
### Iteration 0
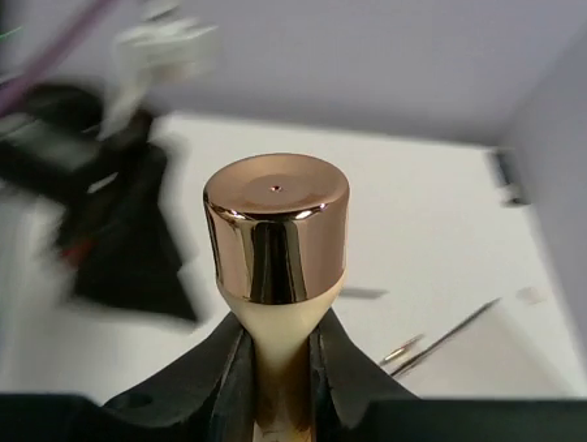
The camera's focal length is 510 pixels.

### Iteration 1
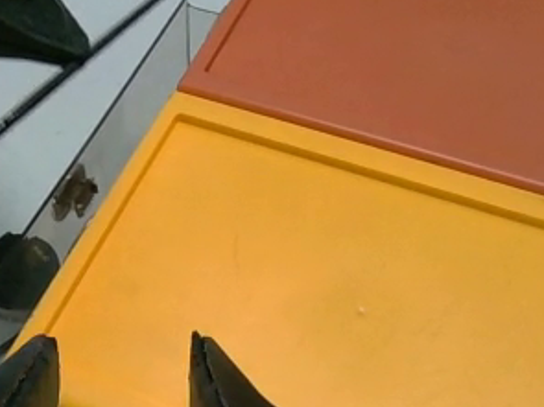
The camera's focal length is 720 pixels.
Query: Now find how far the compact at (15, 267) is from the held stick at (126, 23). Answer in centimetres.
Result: 32.8 cm.
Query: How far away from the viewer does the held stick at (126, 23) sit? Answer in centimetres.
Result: 73.2 cm.
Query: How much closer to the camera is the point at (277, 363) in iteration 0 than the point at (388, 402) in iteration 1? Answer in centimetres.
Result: 14.2 cm.
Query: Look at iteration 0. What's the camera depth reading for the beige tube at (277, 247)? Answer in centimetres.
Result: 9.9 cm.
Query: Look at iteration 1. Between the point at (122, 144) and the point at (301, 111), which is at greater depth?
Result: The point at (122, 144).
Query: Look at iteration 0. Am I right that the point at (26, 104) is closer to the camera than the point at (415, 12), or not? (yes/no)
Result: Yes.
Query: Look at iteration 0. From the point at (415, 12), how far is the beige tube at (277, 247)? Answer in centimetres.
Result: 64.6 cm.
